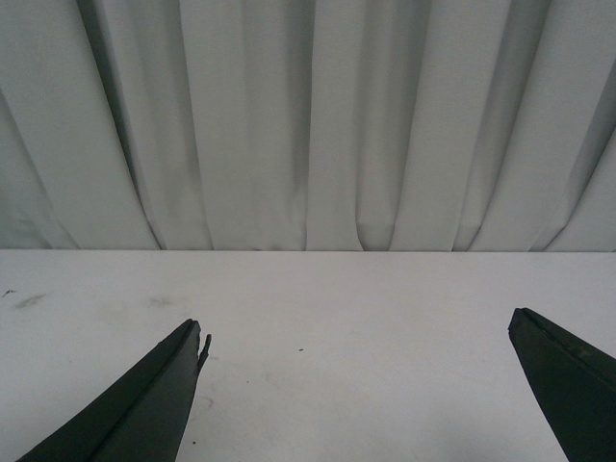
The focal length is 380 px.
* **depth of the pale curtain located at (308, 126) (m):** 0.49
* **distance the spot at (496, 165) to the spot at (526, 225) (m):** 0.12
* **the white table located at (337, 290) depth (from camera) (m):** 0.53
* **the spot at (538, 56) depth value (m):** 0.43
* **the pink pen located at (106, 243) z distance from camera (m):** no pink pen in view
